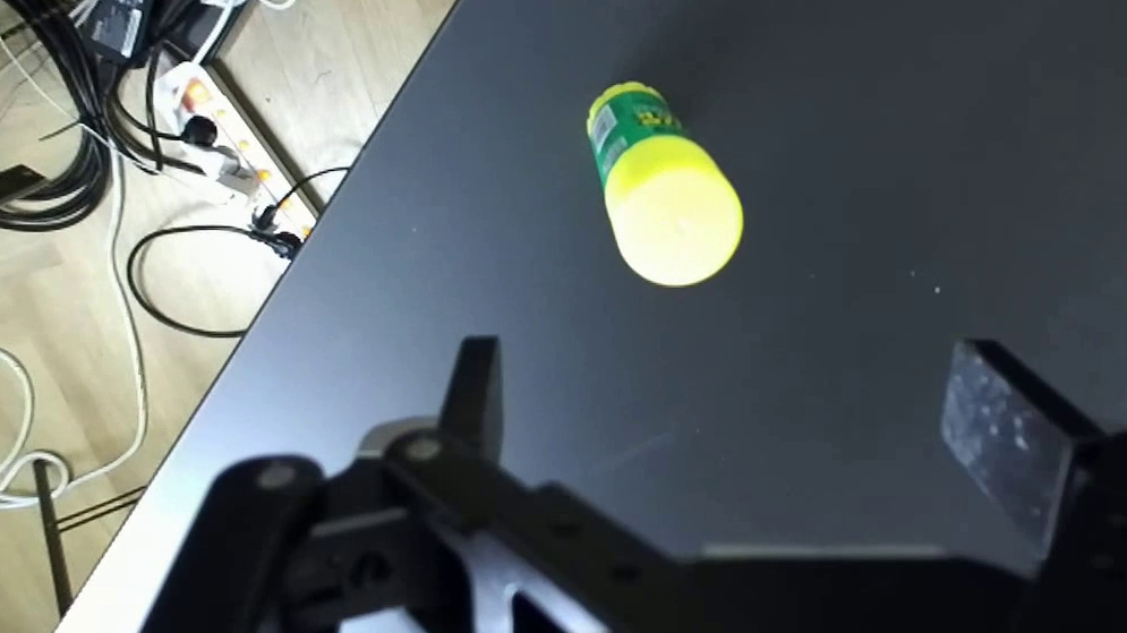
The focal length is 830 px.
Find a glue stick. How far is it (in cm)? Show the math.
Location: (669, 189)
Endpoints: (608, 220), (704, 150)
Span in the image = sqrt((704 - 608)**2 + (220 - 150)**2) = 119 px
Real span ~ 2.9 cm
Depth = focal length * real span / span in the image = 830 * 2.9 / 119 = 20.2 cm
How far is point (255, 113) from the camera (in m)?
1.035
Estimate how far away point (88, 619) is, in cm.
38.2
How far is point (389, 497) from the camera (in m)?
0.111
